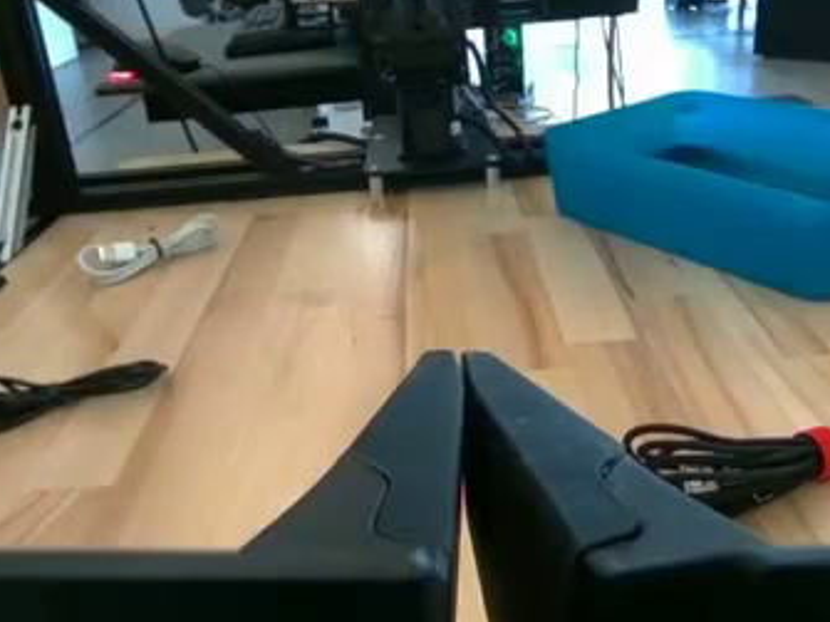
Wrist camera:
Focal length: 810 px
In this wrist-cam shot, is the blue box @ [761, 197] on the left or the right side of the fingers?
Hmm, right.

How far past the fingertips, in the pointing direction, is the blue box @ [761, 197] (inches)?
Estimated 14.1in.

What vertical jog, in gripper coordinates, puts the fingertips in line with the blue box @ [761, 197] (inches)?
You'd move 3.4in down.

